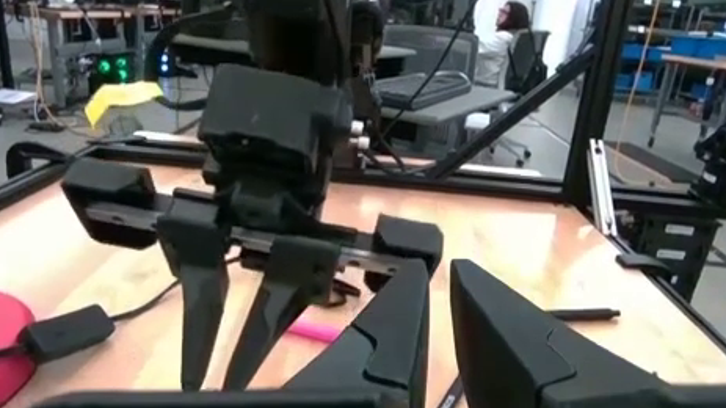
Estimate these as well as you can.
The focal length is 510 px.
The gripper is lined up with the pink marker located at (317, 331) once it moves 7 cm left and 19 cm down.
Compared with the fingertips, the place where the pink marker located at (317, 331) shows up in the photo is lower.
